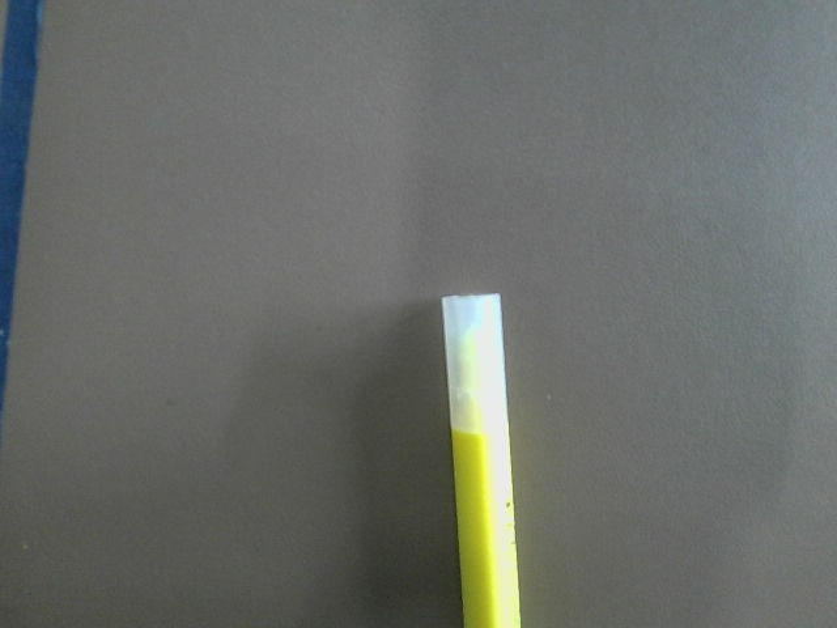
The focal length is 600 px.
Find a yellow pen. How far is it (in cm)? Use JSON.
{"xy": [472, 317], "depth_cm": 15.7}
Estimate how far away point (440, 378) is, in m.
0.170
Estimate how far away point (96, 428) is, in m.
0.170
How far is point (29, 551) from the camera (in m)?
0.173
